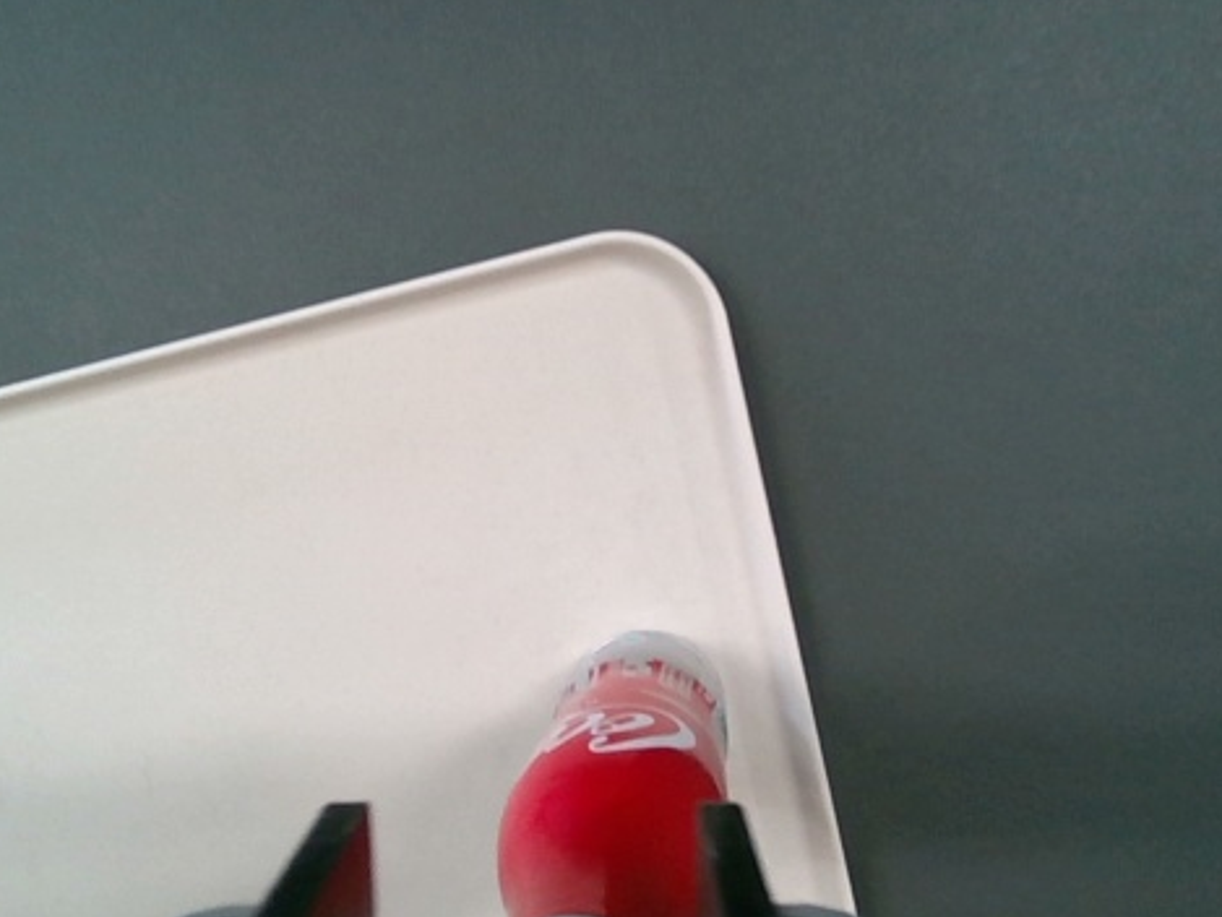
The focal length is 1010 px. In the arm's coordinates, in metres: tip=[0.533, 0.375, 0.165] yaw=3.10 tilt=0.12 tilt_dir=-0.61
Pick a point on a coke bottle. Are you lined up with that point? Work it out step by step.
Coke bottle: pixel (611, 816)
Going straight down, the gripper lands at: (577, 711)
Gap right in the image ≈ 0.010 m
Gap up in the image ≈ -0.010 m
Image right, in the arm's axes = (cos(yaw), sin(yaw)) = (cos(3.10), sin(3.10)) = (-0.999, 0.042)
Image up, in the arm's axes = (-sin(yaw), cos(yaw)) = (-0.042, -0.999)
Move = gap right · image right + gap up · image up = 0.010 · (-0.999, 0.042) + (-0.010) · (-0.042, -0.999) = (-0.010, 0.010) m
Goal = tip + move = (0.533, 0.375) + (-0.010, 0.010) = (0.523, 0.385) m
Length of the move = √((-0.010)² + 0.010²) = 0.014 m
Lined up (within 0.02 m)? 0.014 < 0.02, so yes
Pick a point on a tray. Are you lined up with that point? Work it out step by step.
Tray: pixel (207, 610)
Going straight down, the gripper lands at: (577, 711)
Gap right in the image ≈ -0.134 m
Gap up in the image ≈ 0.009 m
Image right, in the arm's axes = (cos(yaw), sin(yaw)) = (cos(3.10), sin(3.10)) = (-0.999, 0.042)
Image up, in the arm's axes = (-sin(yaw), cos(yaw)) = (-0.042, -0.999)
Move = gap right · image right + gap up · image up = -0.134 · (-0.999, 0.042) + 0.009 · (-0.042, -0.999) = (0.133, -0.015) m
Goal = tip + move = (0.533, 0.375) + (0.133, -0.015) = (0.666, 0.360) m
Length of the move = √(0.133² + (-0.015)²) = 0.134 m
Lined up (within 0.02 m)? 0.134 ≥ 0.02, so no
